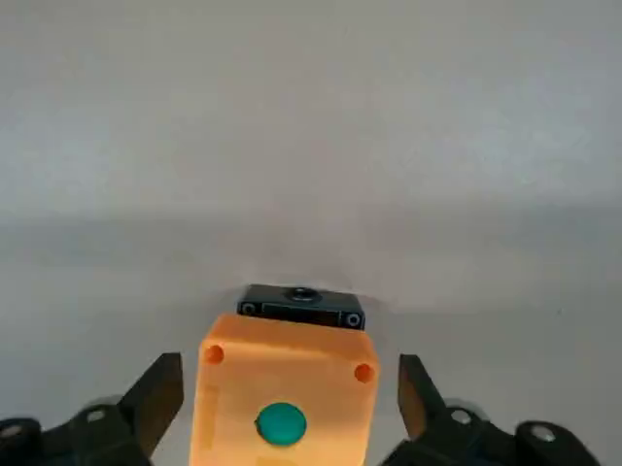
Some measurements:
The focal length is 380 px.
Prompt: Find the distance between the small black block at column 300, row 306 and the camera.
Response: 20.3 cm

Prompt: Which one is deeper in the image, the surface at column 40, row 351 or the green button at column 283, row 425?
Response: the surface at column 40, row 351

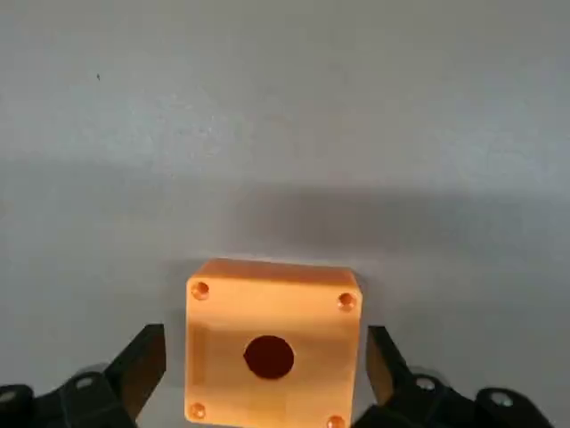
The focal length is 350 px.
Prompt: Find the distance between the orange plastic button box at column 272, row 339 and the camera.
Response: 15.6 cm

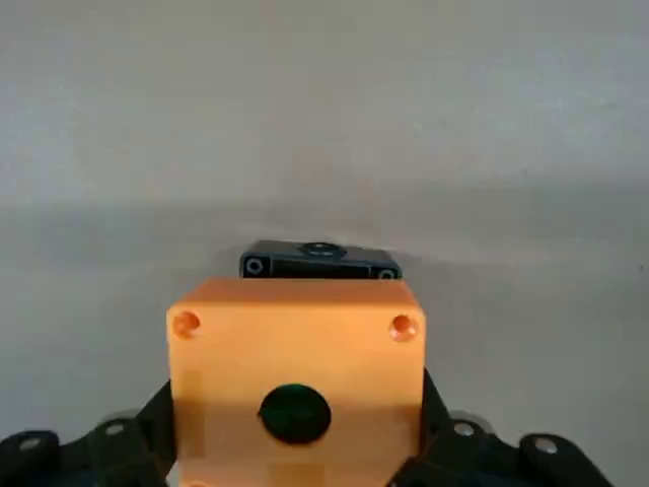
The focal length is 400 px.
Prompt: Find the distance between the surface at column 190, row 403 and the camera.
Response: 11.7 cm

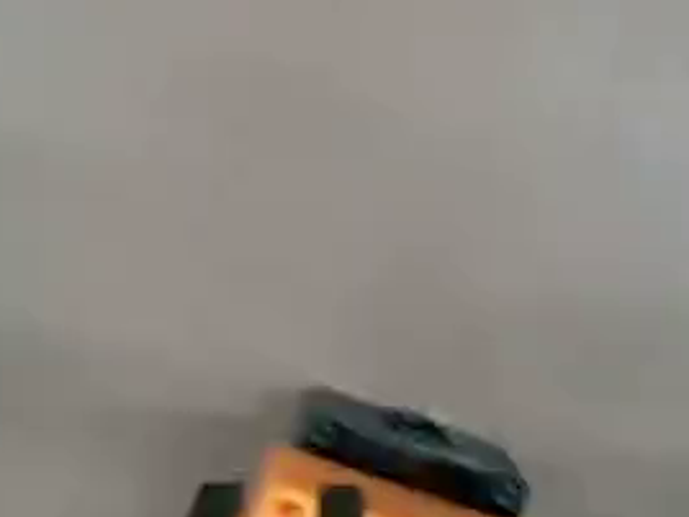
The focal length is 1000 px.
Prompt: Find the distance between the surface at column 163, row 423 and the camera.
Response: 33.4 cm

